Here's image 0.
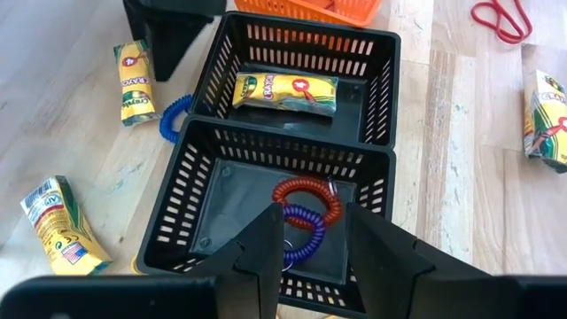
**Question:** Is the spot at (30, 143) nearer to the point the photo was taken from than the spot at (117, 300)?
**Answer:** no

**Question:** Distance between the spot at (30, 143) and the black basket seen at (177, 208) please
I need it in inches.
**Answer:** about 7.1 inches

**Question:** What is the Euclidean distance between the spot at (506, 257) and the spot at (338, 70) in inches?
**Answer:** about 8.5 inches

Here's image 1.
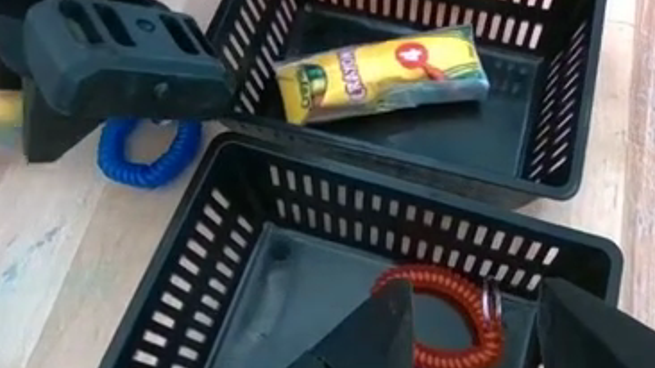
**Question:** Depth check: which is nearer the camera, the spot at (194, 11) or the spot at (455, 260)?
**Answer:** the spot at (455, 260)

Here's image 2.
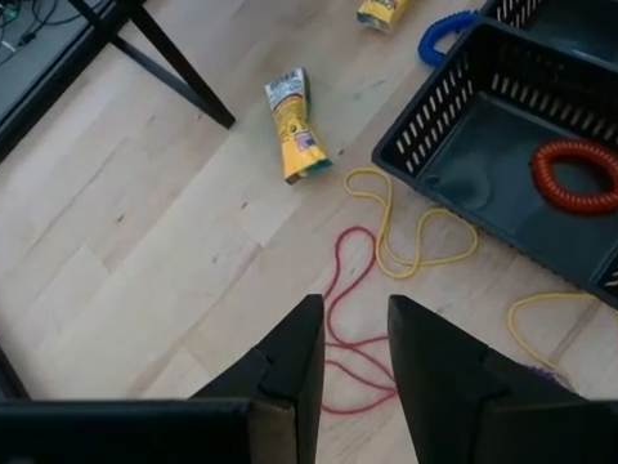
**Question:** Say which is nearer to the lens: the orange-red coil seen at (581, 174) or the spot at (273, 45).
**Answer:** the orange-red coil seen at (581, 174)

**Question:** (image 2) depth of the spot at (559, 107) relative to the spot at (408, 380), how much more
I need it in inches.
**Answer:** about 6.6 inches

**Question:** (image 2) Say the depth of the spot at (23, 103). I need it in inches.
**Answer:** about 17.0 inches

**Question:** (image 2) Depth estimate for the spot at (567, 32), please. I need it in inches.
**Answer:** about 11.2 inches

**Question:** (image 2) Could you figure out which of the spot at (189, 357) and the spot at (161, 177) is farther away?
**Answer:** the spot at (161, 177)

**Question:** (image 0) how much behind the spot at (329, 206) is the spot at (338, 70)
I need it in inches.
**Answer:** about 1.8 inches

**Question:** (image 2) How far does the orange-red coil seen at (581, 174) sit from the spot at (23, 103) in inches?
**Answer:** about 19.9 inches

